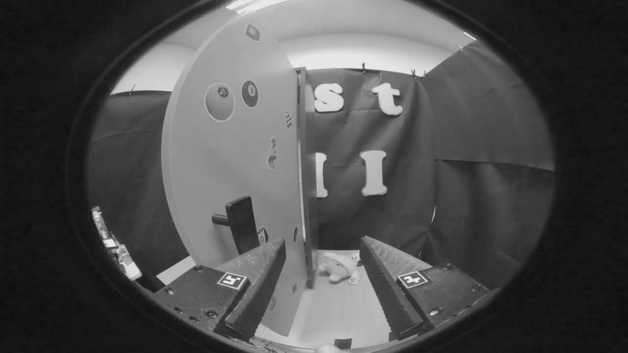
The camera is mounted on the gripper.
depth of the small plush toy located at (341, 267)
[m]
The depth is 0.598 m.
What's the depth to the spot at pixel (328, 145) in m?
0.925 m.
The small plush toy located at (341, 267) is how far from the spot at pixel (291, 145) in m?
Around 0.619 m.
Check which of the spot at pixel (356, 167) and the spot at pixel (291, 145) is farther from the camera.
That's the spot at pixel (356, 167).
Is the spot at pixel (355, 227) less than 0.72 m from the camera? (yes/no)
no
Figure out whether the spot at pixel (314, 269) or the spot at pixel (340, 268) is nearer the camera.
Going with the spot at pixel (314, 269).
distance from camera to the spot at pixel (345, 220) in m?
Close to 0.970 m.
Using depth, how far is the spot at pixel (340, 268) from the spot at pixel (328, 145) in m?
Around 0.768 m.
